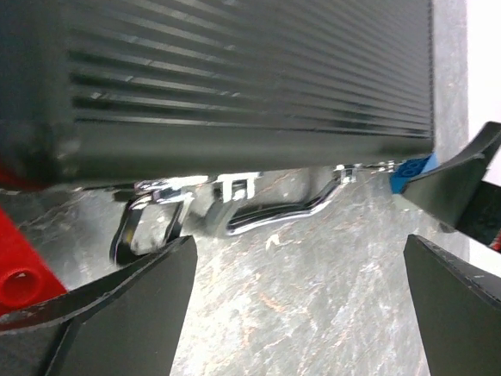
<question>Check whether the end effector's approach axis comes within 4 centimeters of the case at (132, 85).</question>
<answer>no</answer>
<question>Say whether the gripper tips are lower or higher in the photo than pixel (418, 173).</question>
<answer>The gripper tips are lower in the photo.</answer>
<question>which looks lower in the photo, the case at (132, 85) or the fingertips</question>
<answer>In the photo, the fingertips appear lower than the case at (132, 85).</answer>
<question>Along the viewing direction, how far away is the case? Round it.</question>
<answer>I'd say 9 centimeters.</answer>
